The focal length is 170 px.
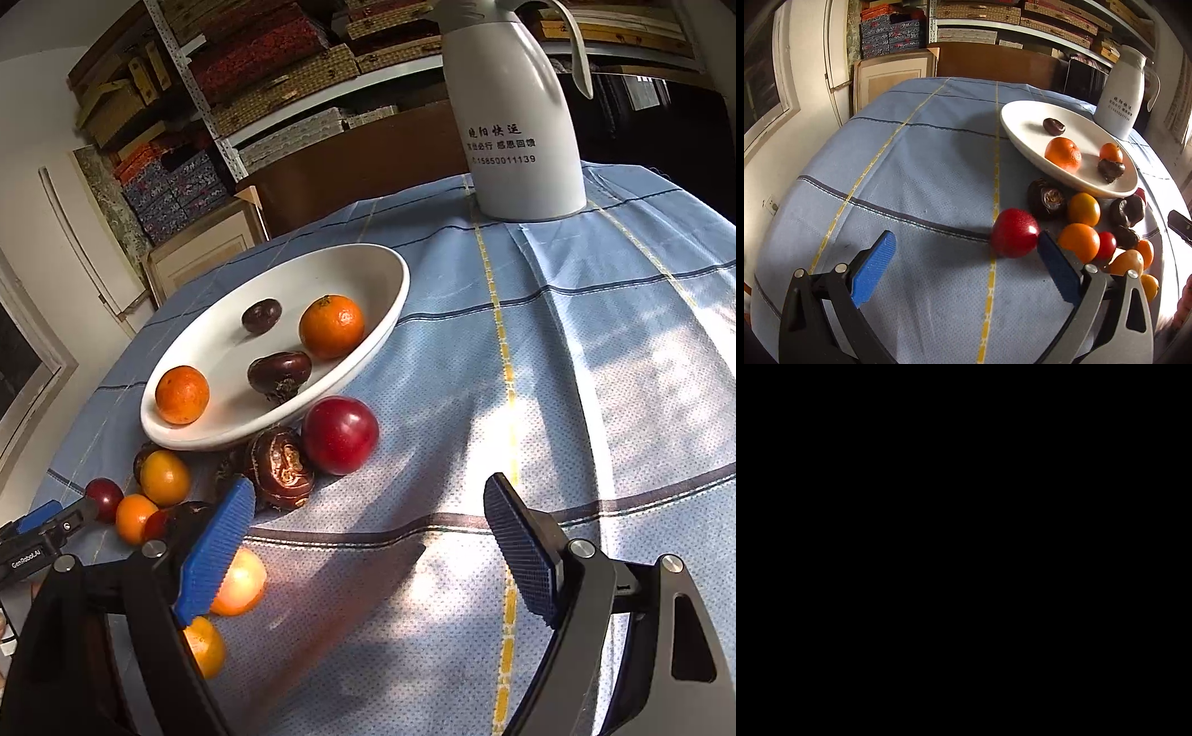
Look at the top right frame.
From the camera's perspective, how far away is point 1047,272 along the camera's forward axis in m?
0.121

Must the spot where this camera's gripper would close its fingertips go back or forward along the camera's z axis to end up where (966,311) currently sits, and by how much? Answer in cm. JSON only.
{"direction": "back", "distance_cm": 3.1}

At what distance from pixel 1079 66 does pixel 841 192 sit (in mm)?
1316

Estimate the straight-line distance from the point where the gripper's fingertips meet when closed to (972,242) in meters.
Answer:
0.018

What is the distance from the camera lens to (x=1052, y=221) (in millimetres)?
156

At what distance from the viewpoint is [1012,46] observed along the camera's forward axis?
0.838 metres

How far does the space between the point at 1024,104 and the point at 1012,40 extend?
1012mm

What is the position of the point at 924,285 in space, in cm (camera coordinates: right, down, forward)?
(-3.1, 7.6, 11.1)

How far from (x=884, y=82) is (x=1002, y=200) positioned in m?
1.216

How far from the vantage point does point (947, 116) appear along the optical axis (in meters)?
0.292

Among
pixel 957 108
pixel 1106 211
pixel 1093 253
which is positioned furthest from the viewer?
pixel 957 108

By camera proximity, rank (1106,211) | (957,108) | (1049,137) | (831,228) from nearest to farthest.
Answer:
(831,228) → (1106,211) → (1049,137) → (957,108)

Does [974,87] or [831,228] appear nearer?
[831,228]

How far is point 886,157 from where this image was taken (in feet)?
0.681

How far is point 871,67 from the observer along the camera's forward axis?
0.870 meters

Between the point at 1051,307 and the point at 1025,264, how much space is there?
0.153ft

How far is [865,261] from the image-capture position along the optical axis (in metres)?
0.071

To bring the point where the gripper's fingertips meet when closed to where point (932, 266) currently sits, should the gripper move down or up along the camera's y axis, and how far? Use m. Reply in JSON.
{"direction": "down", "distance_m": 0.030}

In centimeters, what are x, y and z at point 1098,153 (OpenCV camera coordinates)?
(24.5, -5.7, 24.6)

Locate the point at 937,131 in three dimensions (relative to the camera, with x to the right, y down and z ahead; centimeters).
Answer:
(-4.3, -8.3, 25.5)

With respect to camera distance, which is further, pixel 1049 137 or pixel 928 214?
pixel 1049 137

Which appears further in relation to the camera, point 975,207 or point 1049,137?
point 1049,137

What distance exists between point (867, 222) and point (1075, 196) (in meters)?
0.203

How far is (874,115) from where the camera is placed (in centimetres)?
28.7

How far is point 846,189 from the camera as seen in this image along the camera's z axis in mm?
164

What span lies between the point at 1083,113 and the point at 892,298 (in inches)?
24.49

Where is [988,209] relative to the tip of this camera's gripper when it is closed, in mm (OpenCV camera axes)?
(22, -11, 34)
